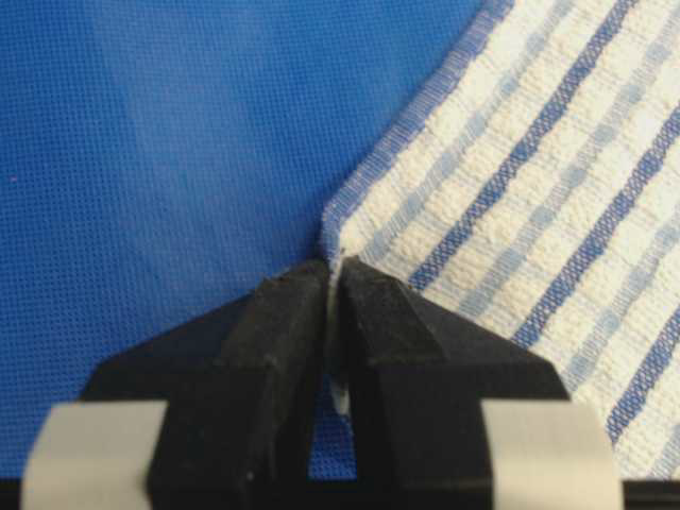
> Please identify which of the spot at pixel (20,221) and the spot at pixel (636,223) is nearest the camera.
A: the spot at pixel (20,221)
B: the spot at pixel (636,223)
A: the spot at pixel (20,221)
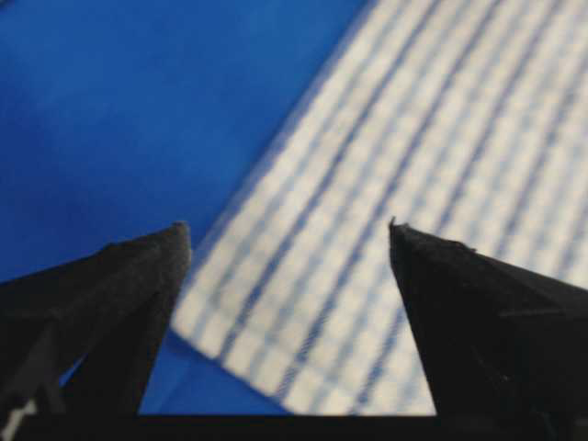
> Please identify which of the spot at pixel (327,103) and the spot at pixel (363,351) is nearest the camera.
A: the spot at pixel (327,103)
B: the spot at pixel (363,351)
B: the spot at pixel (363,351)
